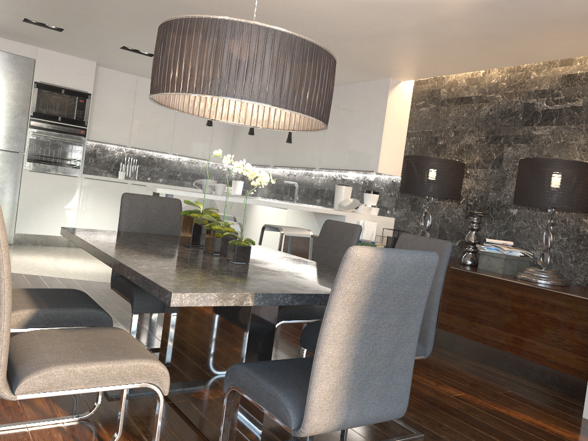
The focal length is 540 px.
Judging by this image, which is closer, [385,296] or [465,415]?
[385,296]

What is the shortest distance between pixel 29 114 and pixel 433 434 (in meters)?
6.45

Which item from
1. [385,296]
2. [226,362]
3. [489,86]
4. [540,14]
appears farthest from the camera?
[489,86]

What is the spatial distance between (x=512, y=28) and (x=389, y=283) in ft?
9.84

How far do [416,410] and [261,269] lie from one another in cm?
136

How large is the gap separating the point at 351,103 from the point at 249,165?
3.93 m

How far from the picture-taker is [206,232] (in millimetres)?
2556

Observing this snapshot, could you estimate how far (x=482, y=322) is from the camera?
4044 millimetres

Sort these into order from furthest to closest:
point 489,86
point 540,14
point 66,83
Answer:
point 66,83, point 489,86, point 540,14

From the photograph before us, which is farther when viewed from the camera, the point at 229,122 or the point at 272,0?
the point at 272,0

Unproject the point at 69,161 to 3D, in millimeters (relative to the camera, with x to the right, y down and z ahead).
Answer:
(-2936, -770, 7384)

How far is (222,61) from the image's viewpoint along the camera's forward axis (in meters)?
2.09

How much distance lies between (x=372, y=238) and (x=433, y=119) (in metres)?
1.43

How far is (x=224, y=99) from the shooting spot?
2.18 meters

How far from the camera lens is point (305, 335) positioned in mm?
2580

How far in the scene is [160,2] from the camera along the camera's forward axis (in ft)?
14.8

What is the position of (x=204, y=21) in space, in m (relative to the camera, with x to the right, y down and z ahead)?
(-0.34, -0.77, 2.11)

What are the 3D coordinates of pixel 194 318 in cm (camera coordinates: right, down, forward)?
(-45, 45, 253)

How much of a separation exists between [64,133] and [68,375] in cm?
633

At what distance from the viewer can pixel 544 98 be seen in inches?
178

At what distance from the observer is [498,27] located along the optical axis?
12.4 ft

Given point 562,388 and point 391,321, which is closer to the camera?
point 391,321

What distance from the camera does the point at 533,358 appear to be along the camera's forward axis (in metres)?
3.66
